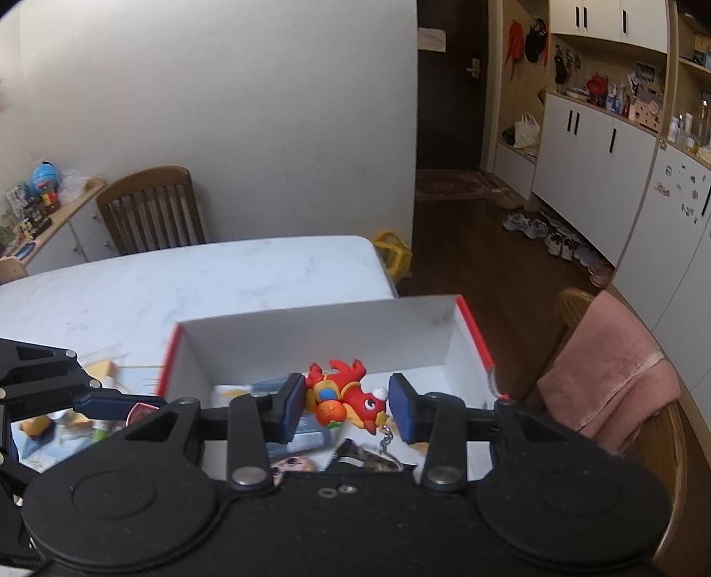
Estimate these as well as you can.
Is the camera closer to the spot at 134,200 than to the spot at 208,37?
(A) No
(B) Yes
A
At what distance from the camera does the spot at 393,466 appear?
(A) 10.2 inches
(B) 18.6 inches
A
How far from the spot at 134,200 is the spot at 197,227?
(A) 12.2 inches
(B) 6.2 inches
A
